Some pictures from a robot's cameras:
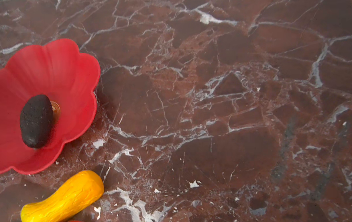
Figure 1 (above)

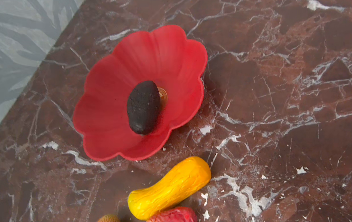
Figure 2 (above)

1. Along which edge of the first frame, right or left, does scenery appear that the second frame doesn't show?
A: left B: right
B
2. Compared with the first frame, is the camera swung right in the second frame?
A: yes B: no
B
